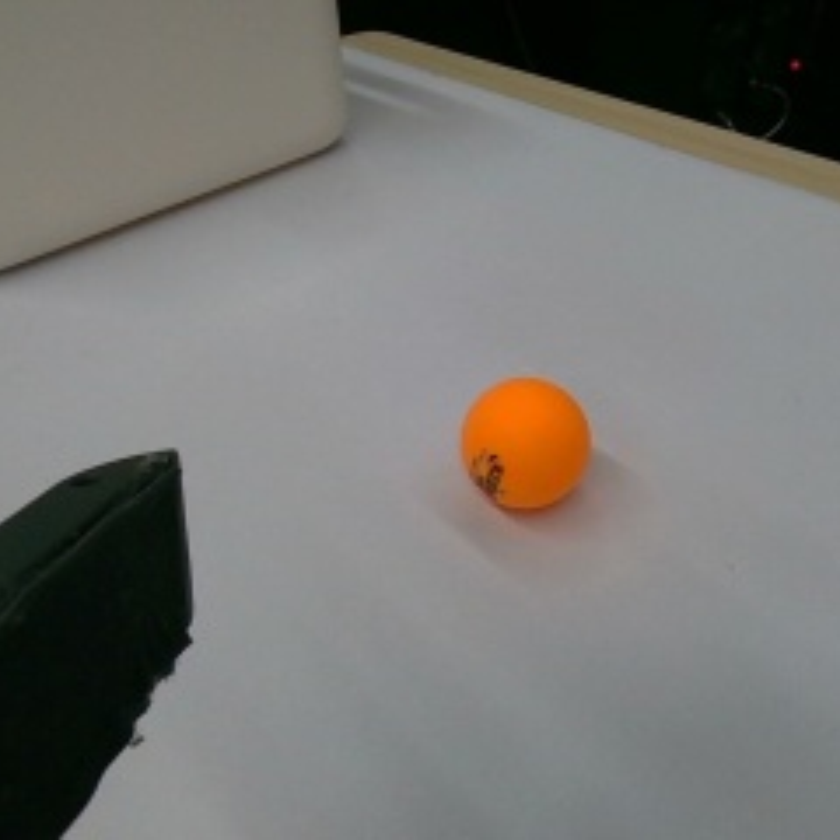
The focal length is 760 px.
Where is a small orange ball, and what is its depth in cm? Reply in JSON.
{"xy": [526, 442], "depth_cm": 21.9}
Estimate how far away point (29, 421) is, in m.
0.280
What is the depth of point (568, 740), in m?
0.181
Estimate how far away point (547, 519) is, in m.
0.233
